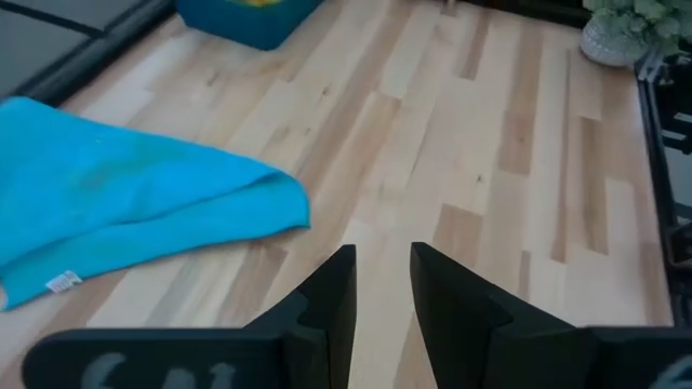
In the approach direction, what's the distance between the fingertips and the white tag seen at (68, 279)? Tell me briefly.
175 millimeters along the approach axis.
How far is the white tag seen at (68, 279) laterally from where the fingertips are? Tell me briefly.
Looks like 267 millimeters left.
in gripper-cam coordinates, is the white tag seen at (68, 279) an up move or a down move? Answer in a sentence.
It's down.
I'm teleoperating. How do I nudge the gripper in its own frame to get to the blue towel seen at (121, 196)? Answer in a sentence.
It's 244 millimeters left, 64 millimeters down and 238 millimeters forward.
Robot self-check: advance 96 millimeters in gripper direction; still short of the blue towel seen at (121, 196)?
yes
